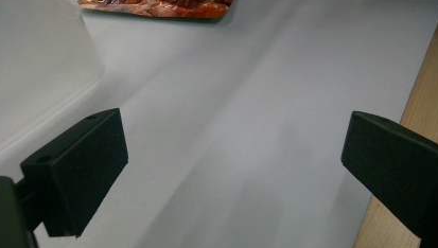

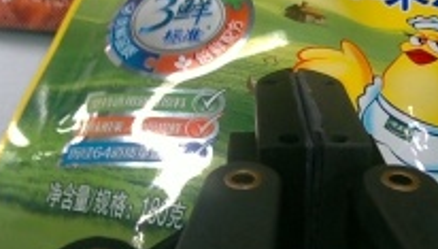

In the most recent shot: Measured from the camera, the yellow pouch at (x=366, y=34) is 129 mm away.
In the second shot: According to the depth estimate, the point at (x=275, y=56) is 122 mm from the camera.
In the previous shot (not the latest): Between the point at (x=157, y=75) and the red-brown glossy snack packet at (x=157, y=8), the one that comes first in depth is the point at (x=157, y=75).
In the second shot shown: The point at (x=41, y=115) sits 123 mm from the camera.
